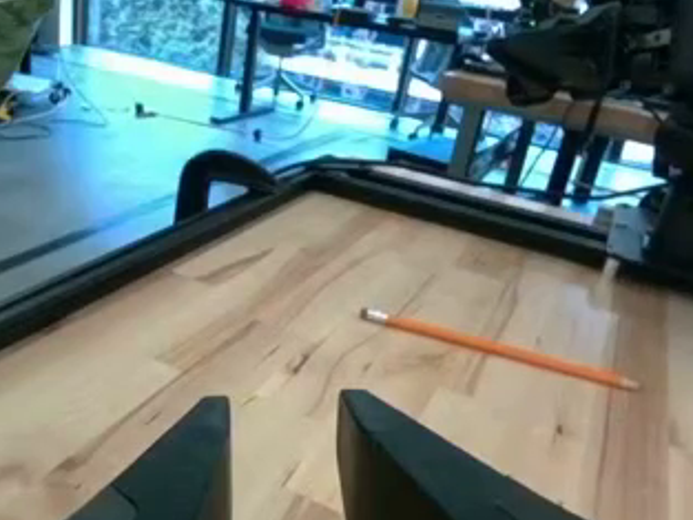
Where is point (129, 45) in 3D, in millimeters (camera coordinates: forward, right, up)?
(4989, -1547, 1531)

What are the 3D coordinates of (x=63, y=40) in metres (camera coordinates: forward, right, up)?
(5.109, -2.097, 1.632)

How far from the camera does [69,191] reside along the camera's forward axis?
318.5cm

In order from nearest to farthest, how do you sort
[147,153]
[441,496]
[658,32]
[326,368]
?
[441,496], [326,368], [658,32], [147,153]

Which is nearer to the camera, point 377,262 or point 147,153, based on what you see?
point 377,262

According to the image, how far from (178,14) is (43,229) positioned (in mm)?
2623

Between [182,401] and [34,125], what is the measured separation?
4159 mm

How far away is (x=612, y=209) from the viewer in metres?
0.88

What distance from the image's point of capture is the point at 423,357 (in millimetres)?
493

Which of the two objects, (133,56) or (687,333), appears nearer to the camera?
(687,333)

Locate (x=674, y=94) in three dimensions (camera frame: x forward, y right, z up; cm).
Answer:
(66.5, 26.8, 13.8)

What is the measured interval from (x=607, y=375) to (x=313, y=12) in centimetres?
437.1

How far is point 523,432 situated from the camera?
433 mm

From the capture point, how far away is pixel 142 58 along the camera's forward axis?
16.459 ft

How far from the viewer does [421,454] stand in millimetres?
84

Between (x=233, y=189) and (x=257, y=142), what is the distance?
369.2cm

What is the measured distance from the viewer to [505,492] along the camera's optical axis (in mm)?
75

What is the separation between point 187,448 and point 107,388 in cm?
32.1

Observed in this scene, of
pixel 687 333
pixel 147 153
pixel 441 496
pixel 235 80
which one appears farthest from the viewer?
pixel 235 80

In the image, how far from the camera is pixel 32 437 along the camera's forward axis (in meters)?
0.33

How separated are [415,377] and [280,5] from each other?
4.41 meters

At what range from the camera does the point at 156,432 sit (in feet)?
1.16

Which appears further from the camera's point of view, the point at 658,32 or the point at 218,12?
the point at 218,12
